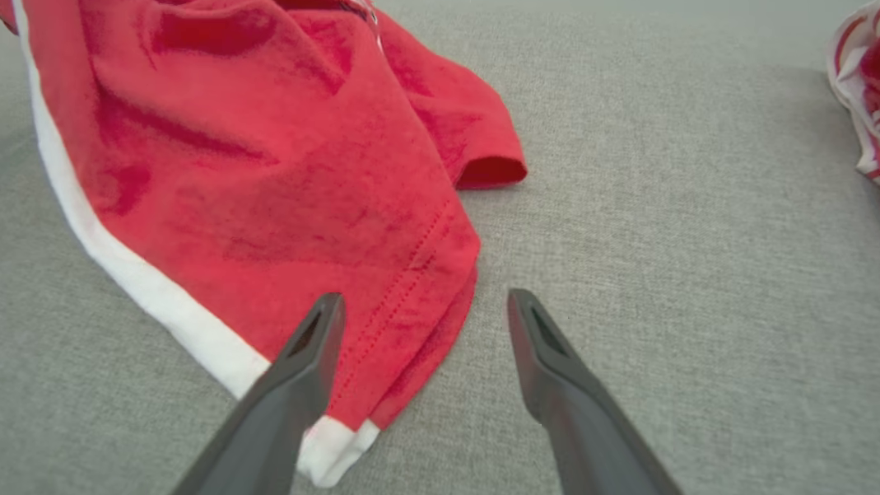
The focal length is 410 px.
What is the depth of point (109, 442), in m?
0.129
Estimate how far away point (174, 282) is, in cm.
14.3
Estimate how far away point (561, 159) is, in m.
0.183
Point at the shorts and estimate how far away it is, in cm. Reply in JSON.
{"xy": [253, 142], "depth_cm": 14.3}
